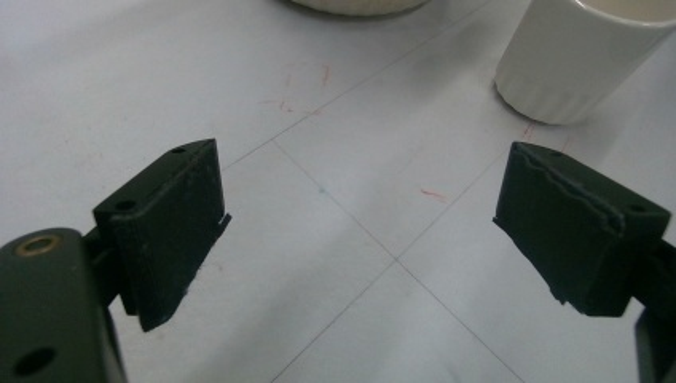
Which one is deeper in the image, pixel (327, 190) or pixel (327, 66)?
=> pixel (327, 66)
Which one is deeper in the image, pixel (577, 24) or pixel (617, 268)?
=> pixel (577, 24)
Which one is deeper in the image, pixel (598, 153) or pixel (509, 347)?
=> pixel (598, 153)
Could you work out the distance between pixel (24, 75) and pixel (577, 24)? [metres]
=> about 0.295 metres
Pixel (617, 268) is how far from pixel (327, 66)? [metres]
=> about 0.193 metres
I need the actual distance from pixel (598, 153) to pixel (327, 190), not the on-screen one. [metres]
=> about 0.160 metres
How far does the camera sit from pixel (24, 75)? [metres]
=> about 0.199 metres
